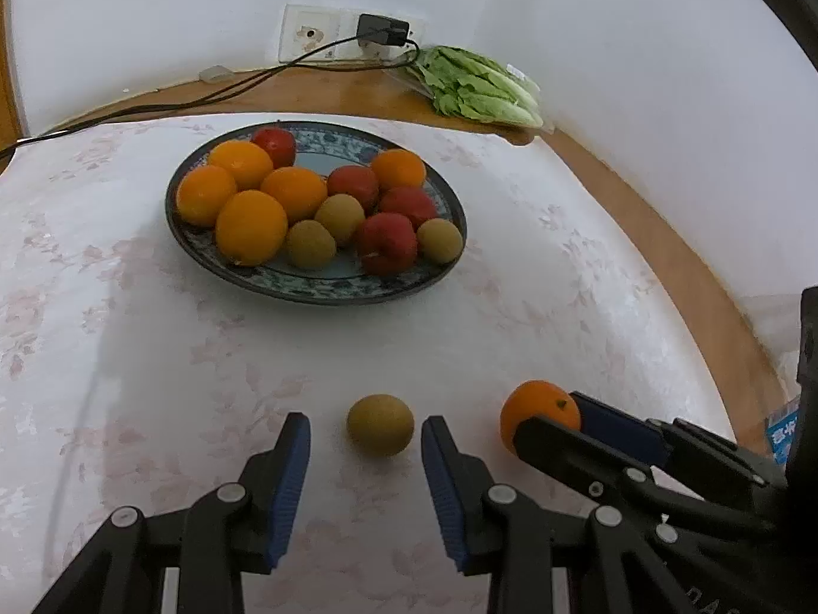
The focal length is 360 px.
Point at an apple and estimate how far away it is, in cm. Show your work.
Position in the image: (385, 242)
Endpoints: (376, 214), (396, 273)
Span in the image = sqrt((396 - 376)**2 + (273 - 214)**2) = 62 px
Physical span ~ 3.0 cm
Distance from the camera = focal length * physical span / span in the image = 360 * 3.0 / 62 = 17.4 cm
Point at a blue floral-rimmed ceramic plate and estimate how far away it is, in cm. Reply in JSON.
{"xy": [326, 145], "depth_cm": 24.2}
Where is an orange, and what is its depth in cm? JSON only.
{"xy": [250, 226], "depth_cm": 14.8}
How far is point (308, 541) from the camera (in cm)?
11.2
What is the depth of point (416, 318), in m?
0.179
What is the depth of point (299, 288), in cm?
16.1
